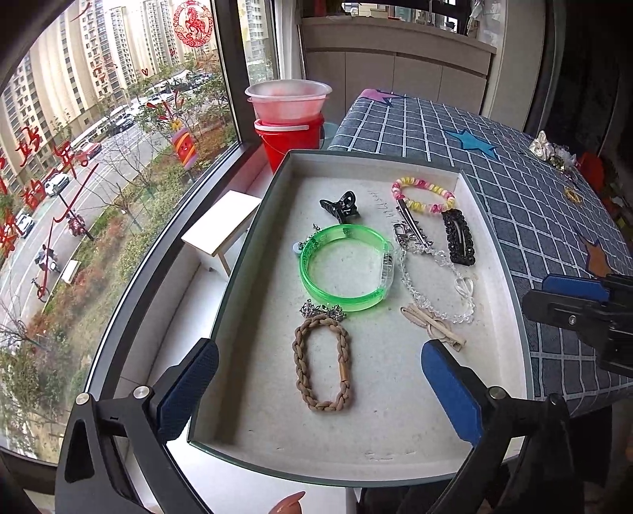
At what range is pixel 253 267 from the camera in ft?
0.617

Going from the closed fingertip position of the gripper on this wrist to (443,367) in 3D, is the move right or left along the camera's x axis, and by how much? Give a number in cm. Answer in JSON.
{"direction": "right", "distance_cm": 5.1}

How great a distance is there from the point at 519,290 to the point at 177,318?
3.167ft

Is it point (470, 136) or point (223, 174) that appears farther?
point (223, 174)

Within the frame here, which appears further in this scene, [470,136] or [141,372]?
[141,372]

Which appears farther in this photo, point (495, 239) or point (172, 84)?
point (172, 84)

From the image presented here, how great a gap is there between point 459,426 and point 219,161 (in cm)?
124.5

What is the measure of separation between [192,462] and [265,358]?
0.723 metres

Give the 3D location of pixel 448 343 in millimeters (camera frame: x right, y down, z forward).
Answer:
(95, 54, 156)

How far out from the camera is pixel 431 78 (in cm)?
99.0

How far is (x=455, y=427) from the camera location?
67mm

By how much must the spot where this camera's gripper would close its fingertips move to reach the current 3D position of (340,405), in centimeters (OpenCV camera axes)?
(1.3, 4.8, 0.2)

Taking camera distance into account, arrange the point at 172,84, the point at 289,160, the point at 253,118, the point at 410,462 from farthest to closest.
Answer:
the point at 253,118 → the point at 172,84 → the point at 289,160 → the point at 410,462

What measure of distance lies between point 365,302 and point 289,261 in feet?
0.248

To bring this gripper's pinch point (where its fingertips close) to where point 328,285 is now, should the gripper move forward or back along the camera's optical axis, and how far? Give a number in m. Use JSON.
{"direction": "forward", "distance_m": 0.058}

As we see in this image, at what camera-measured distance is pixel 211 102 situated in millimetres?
820

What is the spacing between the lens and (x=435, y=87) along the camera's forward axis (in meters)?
1.033

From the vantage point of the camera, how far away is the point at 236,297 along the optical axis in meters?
0.162

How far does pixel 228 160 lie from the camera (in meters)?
1.052

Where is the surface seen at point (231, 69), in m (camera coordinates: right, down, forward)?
(-0.415, -0.949, 0.805)

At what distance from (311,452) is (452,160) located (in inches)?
15.99

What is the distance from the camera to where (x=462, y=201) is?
9.38 inches

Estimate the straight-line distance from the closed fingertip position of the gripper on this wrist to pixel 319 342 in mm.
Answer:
35

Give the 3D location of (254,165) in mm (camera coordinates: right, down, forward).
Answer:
(-350, -567, 1199)

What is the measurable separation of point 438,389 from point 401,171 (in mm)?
242

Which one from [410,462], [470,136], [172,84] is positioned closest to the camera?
[410,462]

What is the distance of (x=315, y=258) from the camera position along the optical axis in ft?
0.669
